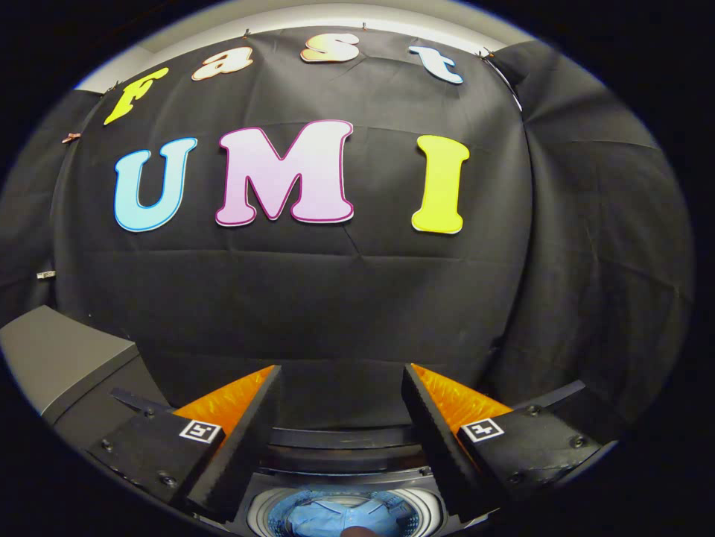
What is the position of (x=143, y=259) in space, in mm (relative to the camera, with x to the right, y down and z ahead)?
(-614, -40, 503)

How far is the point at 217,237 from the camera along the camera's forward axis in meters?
0.528

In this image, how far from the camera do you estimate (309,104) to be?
0.484 m

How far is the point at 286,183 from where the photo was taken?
52.6 cm

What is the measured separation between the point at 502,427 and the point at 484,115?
86.4cm

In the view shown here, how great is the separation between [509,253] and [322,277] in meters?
0.555

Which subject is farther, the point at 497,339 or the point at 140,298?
the point at 497,339

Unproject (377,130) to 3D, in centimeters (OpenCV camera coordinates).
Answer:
(5.5, -39.9, 52.5)

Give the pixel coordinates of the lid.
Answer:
(343,439)

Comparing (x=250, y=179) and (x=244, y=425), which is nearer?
(x=244, y=425)

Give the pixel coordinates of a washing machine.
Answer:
(264, 515)

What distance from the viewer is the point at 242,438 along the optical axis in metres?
0.064

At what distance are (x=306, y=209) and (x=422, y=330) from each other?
18.60 inches

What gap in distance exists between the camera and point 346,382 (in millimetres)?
647

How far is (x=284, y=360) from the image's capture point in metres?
0.604

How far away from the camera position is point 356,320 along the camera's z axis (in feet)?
2.002

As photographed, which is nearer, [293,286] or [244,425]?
[244,425]

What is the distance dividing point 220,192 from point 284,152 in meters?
0.193

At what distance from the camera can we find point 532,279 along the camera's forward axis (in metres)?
0.645
